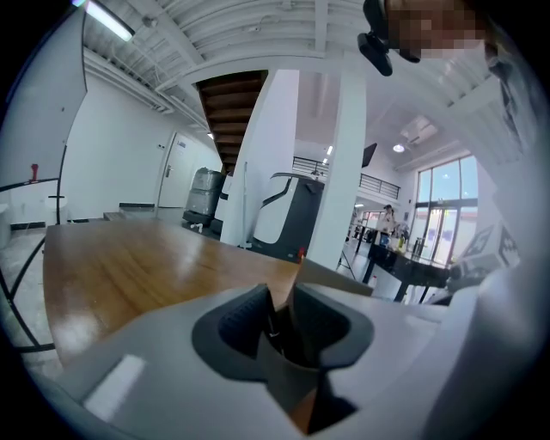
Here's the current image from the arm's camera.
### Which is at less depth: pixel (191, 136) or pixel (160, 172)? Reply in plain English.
That's pixel (160, 172).

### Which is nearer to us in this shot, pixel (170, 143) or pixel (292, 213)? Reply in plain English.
It's pixel (292, 213).

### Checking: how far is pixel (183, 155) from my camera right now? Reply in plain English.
9.2 ft.

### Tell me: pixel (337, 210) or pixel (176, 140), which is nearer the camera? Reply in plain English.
That would be pixel (337, 210).

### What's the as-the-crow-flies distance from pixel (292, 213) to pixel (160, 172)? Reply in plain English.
It's about 10.6 ft.

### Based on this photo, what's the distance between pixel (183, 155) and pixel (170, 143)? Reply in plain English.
Best guess: 1.6 ft.

